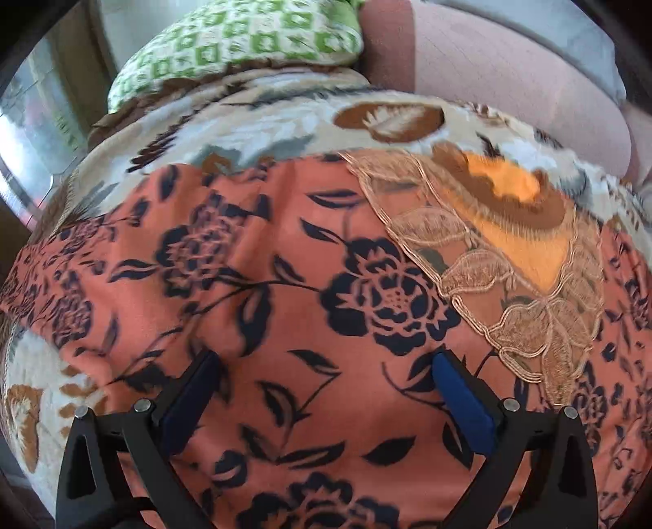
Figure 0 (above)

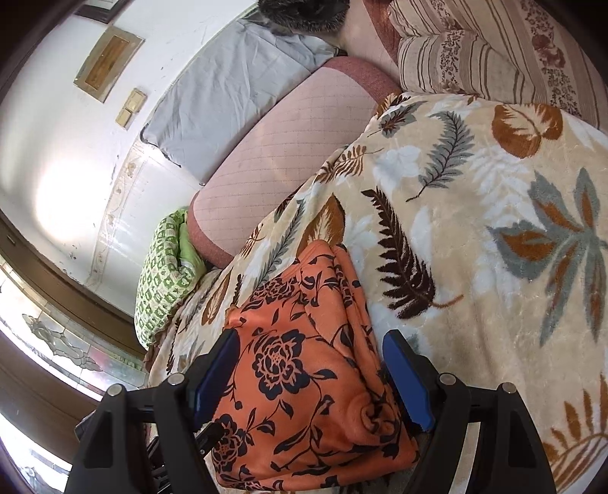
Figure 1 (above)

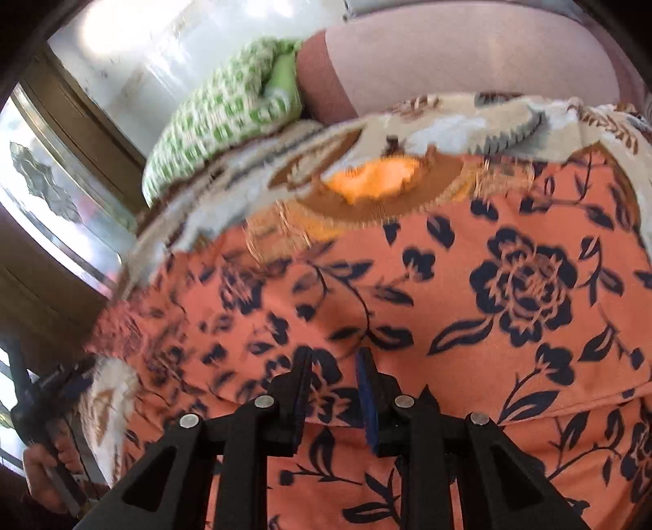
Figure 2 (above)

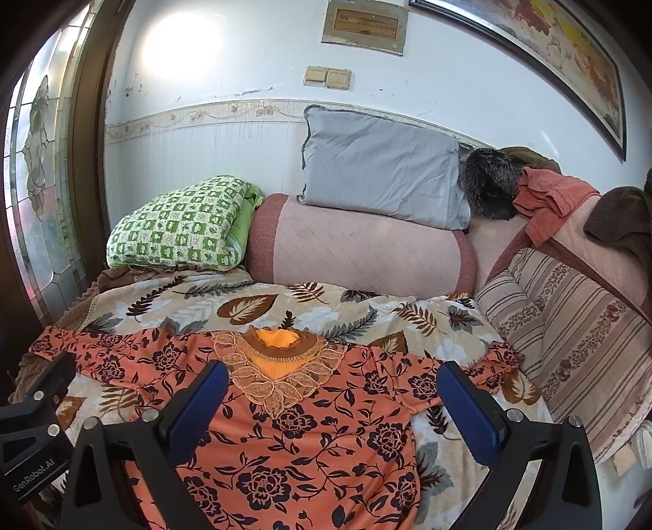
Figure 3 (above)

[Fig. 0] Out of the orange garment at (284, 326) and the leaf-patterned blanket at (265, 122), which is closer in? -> orange garment
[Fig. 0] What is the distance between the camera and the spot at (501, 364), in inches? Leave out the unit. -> 4.0
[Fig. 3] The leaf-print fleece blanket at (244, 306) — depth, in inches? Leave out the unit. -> 24.0
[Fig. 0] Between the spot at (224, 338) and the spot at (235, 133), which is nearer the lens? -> spot at (224, 338)
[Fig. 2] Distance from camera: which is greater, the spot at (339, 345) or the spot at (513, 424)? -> spot at (339, 345)
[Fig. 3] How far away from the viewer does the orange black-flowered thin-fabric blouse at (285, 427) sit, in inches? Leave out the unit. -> 13.9
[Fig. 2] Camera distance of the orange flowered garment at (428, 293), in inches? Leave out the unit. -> 5.3
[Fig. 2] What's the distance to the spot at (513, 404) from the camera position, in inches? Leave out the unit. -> 3.4
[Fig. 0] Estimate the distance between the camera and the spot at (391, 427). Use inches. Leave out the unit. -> 3.7
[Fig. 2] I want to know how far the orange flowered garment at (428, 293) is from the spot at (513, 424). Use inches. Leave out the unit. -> 3.4
